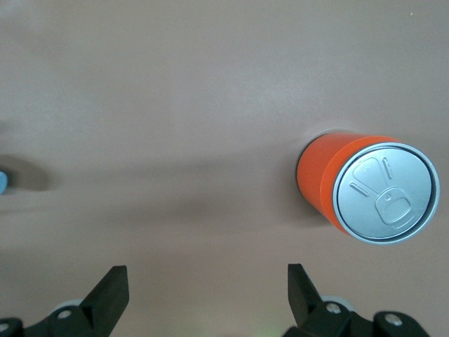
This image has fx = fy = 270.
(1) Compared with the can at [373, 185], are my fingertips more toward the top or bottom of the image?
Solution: bottom
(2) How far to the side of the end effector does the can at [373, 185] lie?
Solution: right 24.3cm
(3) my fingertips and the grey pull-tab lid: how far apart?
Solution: 36.9cm
